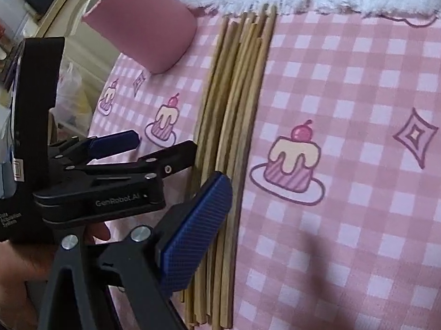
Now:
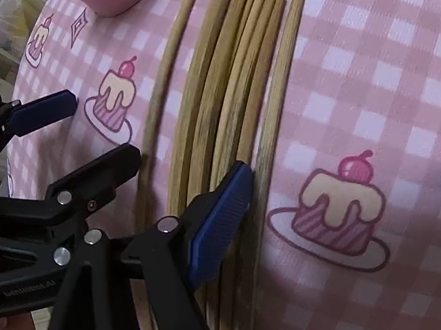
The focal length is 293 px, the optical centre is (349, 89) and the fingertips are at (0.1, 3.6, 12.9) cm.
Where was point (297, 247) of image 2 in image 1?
[266, 190]
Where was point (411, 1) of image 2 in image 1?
[338, 21]
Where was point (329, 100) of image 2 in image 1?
[286, 94]
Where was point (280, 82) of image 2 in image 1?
[255, 89]
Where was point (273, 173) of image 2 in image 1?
[251, 144]
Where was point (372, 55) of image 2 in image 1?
[312, 61]
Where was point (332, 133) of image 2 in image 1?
[288, 113]
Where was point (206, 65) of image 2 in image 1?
[217, 88]
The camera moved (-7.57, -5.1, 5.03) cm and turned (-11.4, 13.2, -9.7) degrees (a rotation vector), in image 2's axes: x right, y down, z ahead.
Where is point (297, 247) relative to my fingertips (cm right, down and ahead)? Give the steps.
In image 1: (266, 190)
Lens distortion: large, but it has little effect on this depth
Without the rotation = (266, 190) rotated by (11.4, -13.2, 9.7) degrees = (180, 113)
Disparity in y = 113 − 247 = -134 px
Pixels from centre = 113 − 89 = 24 px
Depth = (focal length × move down − pixels from centre × move ahead) / disparity = (293 × (-5.1) − 24 × 5.03) / (-134) = (-1494.3 − 120.72) / (-134) = -1615.02 / (-134) = 12.1 cm
Right of the camera ≈ -2.4 cm
Down from the camera ≈ 7.5 cm
From the fingertips = (right, down, depth) − fingertips = (-2.4, 7.5, 12.1) − (0.1, 3.6, 12.9) = (-2.5, 3.9, -0.8) cm
Between the fingers? no
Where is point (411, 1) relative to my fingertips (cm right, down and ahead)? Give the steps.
In image 1: (338, 21)
Lens distortion: small
Without the rotation = (338, 21) rotated by (11.4, -13.2, 9.7) degrees = (284, -55)
Disparity in x = 284 − 411 = -127 px
Pixels from centre = 284 − 349 = -65 px
Depth = (focal length × move right − pixels from centre × move ahead) / disparity = (293 × (-7.57) − (-65) × 5.03) / (-127) = (-2218.01 − (-326.95)) / (-127) = -1891.06 / (-127) = 14.9 cm
Right of the camera ≈ 3.3 cm
Down from the camera ≈ -4.7 cm
From the fingertips = (right, down, depth) − fingertips = (3.3, -4.7, 14.9) − (0.1, 3.6, 12.9) = (3.2, -8.3, 2.0) cm
Between the fingers? no
